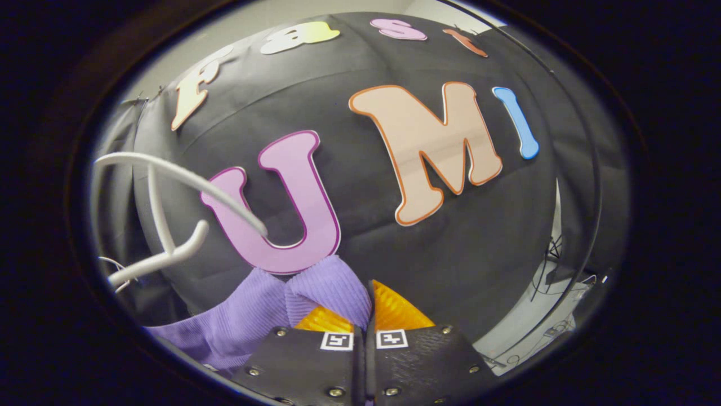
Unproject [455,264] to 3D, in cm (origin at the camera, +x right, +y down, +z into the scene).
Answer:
(22.6, 15.7, 37.2)

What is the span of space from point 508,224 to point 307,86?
2.055 ft

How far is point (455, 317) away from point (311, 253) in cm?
47.5

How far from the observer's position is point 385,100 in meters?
0.275

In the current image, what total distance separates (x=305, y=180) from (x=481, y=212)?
395mm

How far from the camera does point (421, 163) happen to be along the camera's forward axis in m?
0.311

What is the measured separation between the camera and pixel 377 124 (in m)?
0.282

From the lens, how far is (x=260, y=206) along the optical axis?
31.4 cm

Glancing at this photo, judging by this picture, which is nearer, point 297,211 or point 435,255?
point 297,211

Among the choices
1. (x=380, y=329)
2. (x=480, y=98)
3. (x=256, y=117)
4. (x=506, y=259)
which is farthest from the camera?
(x=506, y=259)

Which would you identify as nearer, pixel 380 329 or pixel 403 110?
pixel 380 329

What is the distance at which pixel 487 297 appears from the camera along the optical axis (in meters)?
0.405

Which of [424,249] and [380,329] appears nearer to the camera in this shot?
[380,329]

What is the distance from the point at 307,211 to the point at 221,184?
202 millimetres

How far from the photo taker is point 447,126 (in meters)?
0.308

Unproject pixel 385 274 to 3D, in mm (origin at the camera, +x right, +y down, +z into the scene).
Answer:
(48, 160, 355)

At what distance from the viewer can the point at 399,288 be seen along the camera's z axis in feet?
1.189

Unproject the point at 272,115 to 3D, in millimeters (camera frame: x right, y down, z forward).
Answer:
(-174, -202, 277)

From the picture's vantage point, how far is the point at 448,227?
0.356m

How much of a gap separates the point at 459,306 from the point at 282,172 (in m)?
0.588

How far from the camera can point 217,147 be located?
0.272 m

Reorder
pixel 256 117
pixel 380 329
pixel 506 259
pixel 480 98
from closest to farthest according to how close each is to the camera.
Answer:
1. pixel 380 329
2. pixel 256 117
3. pixel 480 98
4. pixel 506 259

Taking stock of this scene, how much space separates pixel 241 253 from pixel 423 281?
1.366ft
